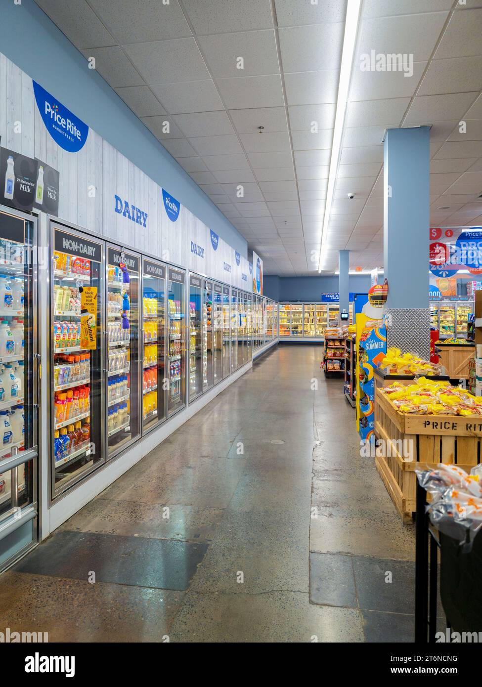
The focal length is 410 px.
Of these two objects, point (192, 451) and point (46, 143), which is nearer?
point (46, 143)

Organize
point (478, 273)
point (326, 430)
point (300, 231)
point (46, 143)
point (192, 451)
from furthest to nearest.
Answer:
1. point (300, 231)
2. point (478, 273)
3. point (326, 430)
4. point (192, 451)
5. point (46, 143)

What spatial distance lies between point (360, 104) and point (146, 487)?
191 inches

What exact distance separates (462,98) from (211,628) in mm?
5572

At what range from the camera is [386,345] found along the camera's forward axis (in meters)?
5.35

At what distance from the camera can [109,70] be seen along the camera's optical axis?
13.3 feet

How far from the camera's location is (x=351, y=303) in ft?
41.5

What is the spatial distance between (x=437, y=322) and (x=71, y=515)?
1714 centimetres

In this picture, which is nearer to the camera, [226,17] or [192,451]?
[226,17]

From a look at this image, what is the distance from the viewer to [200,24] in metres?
3.45

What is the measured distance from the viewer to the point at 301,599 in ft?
7.55

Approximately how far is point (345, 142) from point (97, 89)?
341 centimetres

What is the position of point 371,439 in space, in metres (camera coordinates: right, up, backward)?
(1.60, -1.18, -4.98)

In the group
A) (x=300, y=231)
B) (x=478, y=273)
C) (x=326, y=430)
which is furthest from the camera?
(x=300, y=231)

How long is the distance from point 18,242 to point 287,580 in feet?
9.02

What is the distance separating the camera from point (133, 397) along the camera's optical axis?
461 centimetres

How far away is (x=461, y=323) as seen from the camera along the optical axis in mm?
17375

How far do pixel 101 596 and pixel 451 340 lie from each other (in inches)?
384

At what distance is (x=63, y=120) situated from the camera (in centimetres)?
333

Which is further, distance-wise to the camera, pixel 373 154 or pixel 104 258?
pixel 373 154

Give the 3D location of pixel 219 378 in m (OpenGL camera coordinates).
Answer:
(-0.47, -0.79, -9.09)

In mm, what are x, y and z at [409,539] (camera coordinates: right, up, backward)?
(1209, -1413, -2930)

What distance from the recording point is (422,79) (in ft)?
13.9
